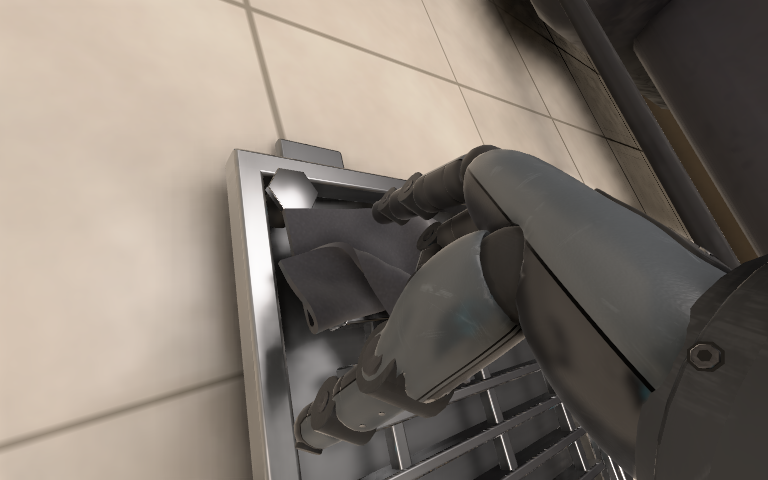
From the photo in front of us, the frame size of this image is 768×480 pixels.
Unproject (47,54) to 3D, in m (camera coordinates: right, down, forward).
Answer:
(-0.204, -0.113, 0.219)

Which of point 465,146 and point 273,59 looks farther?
point 465,146

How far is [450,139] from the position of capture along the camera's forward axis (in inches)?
18.51

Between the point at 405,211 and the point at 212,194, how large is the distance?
14.5 cm

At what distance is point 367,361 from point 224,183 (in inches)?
7.79

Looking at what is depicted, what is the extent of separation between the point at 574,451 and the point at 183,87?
43.4cm

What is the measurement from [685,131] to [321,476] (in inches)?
32.07

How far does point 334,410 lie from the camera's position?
0.390ft

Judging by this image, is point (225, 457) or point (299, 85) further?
point (299, 85)

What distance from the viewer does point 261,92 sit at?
0.309 m

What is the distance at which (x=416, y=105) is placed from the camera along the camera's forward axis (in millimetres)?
453

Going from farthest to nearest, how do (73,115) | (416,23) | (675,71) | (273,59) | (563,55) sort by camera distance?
1. (563,55)
2. (675,71)
3. (416,23)
4. (273,59)
5. (73,115)

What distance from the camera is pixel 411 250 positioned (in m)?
0.267

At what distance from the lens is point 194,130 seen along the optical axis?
10.13 inches

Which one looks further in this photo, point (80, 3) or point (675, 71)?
point (675, 71)

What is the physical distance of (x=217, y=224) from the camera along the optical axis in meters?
0.240

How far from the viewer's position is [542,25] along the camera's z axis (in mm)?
1050

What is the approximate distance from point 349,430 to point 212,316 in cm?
13.3

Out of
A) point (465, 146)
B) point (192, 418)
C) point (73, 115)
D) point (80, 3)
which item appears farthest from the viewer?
point (465, 146)

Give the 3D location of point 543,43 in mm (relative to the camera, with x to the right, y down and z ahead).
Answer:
(430, -530, 972)

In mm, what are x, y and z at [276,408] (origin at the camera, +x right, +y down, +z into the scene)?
(-55, 85, 183)

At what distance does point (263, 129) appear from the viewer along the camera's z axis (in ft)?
0.966

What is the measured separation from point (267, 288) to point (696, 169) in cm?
204.1
